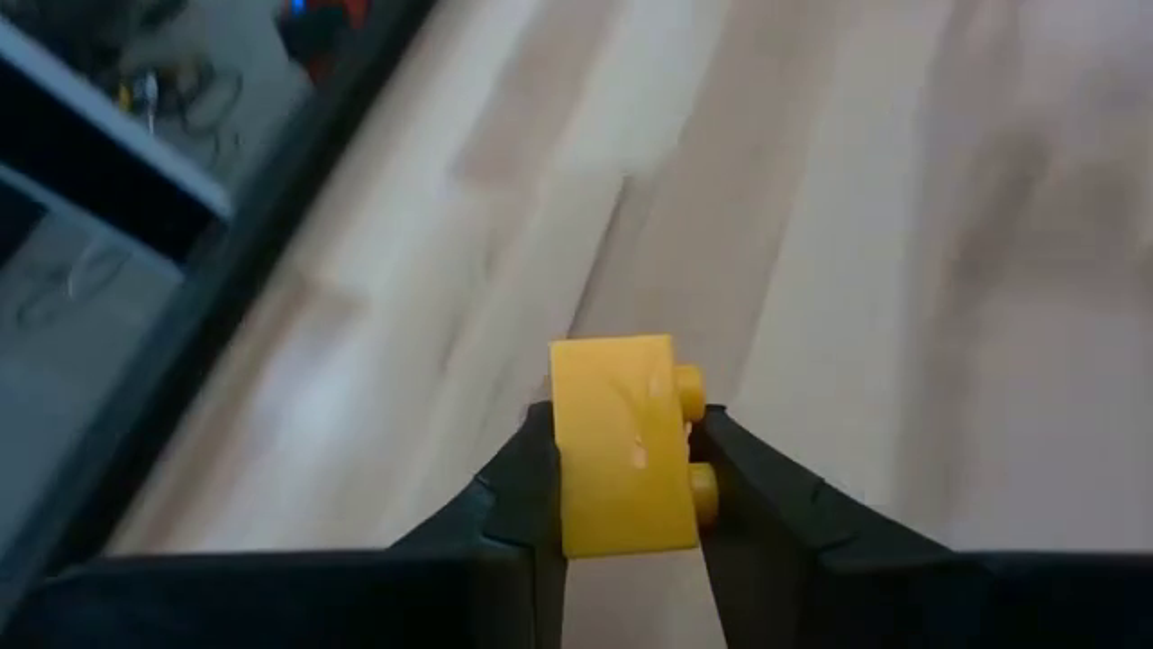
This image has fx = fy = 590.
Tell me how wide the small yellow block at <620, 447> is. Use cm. 2.0
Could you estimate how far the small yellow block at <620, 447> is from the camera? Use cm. 8.9
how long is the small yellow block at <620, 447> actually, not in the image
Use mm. 33
